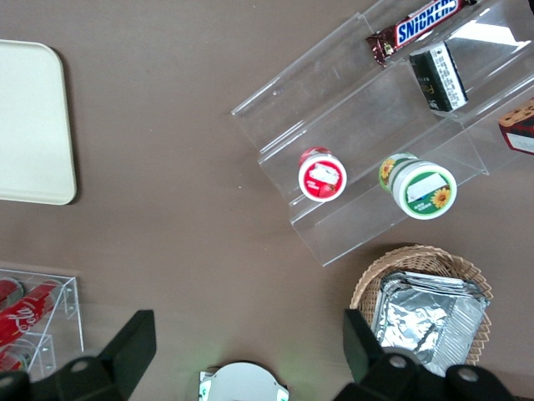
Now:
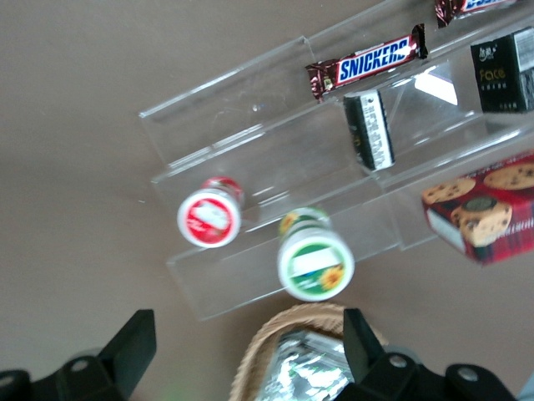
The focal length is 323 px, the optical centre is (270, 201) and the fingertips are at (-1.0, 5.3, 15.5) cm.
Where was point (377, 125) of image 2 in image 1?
[448, 72]
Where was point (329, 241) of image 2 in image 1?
[434, 168]
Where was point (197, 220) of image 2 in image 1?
[314, 180]
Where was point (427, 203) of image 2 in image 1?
[506, 126]
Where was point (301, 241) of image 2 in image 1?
[412, 172]
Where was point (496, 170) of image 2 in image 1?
out of view
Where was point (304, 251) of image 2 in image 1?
[416, 179]
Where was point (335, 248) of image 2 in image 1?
[441, 173]
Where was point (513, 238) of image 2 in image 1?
out of view
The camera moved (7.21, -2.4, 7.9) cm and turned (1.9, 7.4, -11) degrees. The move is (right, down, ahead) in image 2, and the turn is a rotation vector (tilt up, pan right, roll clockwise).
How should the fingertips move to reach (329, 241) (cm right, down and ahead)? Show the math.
In image 1: (434, 168)
Lens distortion: small
With the camera's turn undone = (434, 168) rotated by (-1.9, -7.4, 11) degrees = (387, 206)
Parallax in x = 387 - 329 = 58 px
Pixels from centre = 387 - 270 = 117 px
Depth = (focal length * move right - pixels from centre * move ahead) / parallax = (323 * 7.21 - 117 * 7.9) / 58 = (2328.83 - 924.3) / 58 = 1404.53 / 58 = 24.2 cm
Right of the camera = (x - centre x) * depth / focal length = (329 - 270) * 24.2 / 323 = 4.4 cm
Down from the camera = (y - centre y) * depth / focal length = (241 - 201) * 24.2 / 323 = 3.0 cm
From the fingertips = (right, down, depth) - fingertips = (4.4, 3.0, 24.2) - (-1.0, 5.3, 15.5) = (5.4, -2.3, 8.7) cm
Would closing now pinch that exact spot? no
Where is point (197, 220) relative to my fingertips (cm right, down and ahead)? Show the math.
In image 1: (314, 180)
Lens distortion: small
With the camera's turn undone = (314, 180) rotated by (-1.9, -7.4, 11) degrees = (274, 196)
Parallax in x = 274 - 197 = 77 px
Pixels from centre = 274 - 270 = 4 px
Depth = (focal length * move right - pixels from centre * move ahead) / parallax = (323 * 7.21 - 4 * 7.9) / 77 = (2328.83 - 31.6) / 77 = 2297.23 / 77 = 29.8 cm
Right of the camera = (x - centre x) * depth / focal length = (197 - 270) * 29.8 / 323 = -6.7 cm
Down from the camera = (y - centre y) * depth / focal length = (220 - 201) * 29.8 / 323 = 1.8 cm
From the fingertips = (right, down, depth) - fingertips = (-6.7, 1.8, 29.8) - (-1.0, 5.3, 15.5) = (-5.7, -3.5, 14.3) cm
Would closing now pinch that exact spot? no
